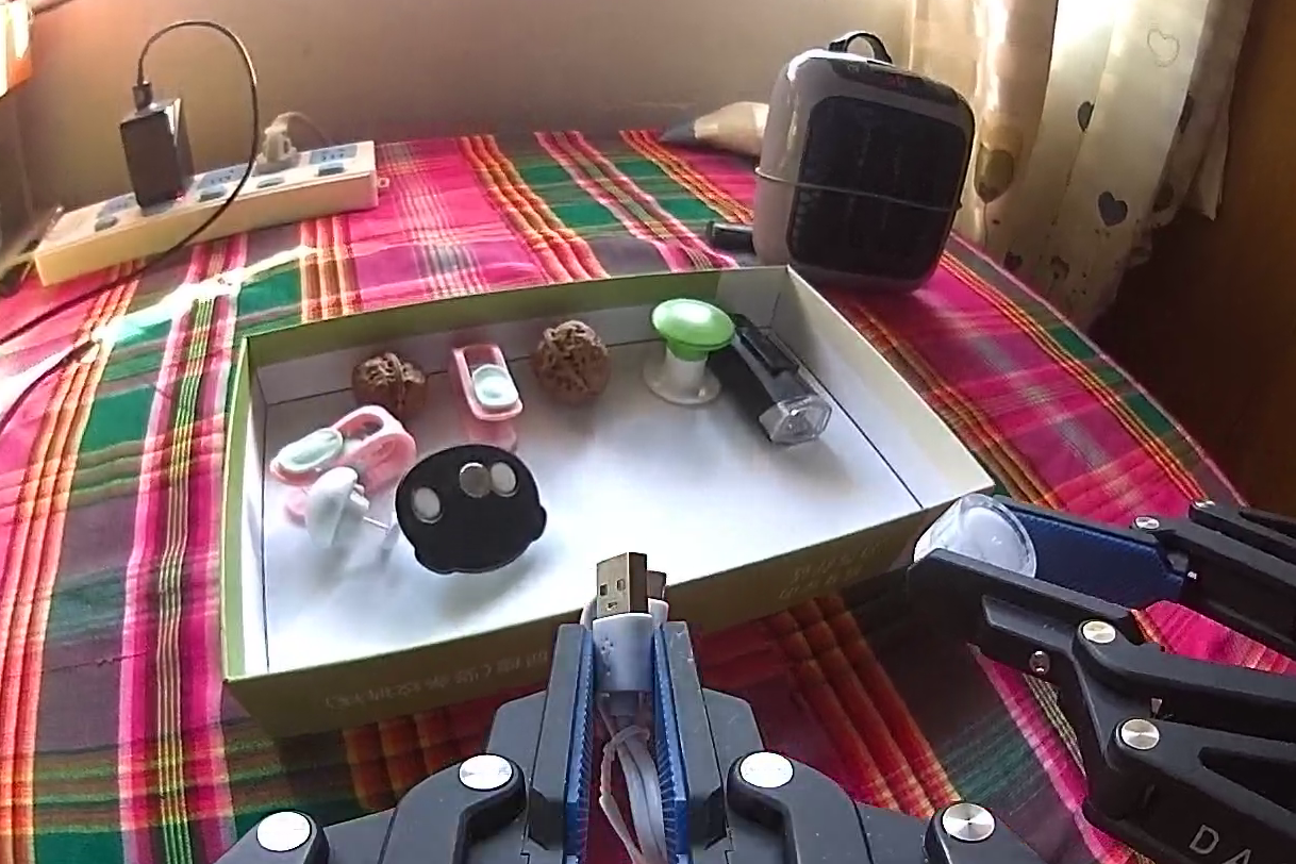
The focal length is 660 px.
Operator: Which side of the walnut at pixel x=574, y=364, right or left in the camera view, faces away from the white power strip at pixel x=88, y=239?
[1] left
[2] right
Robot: 2
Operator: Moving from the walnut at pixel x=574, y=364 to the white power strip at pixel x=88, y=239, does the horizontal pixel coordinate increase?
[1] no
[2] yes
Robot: 1
